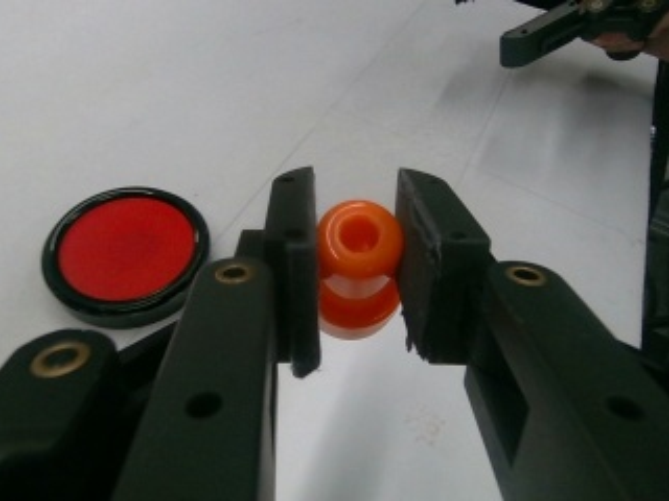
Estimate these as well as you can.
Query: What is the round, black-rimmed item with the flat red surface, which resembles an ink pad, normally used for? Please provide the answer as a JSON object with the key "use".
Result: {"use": "applying ink to a stamp"}
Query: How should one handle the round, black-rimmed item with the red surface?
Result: Hold it by the rim, avoiding the red surface.
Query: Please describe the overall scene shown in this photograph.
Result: A dark gripper is positioned over a pale, flat surface, with a glossy orange object between its two jaws. A round item with a black rim and a flat red surface lies to the left. Part of another dark mechanical device is visible in the upper right corner.
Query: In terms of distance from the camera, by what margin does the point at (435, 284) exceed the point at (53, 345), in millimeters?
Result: 23mm.
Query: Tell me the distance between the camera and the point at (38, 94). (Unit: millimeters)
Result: 258mm.
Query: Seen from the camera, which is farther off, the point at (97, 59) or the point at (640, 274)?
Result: The point at (97, 59).
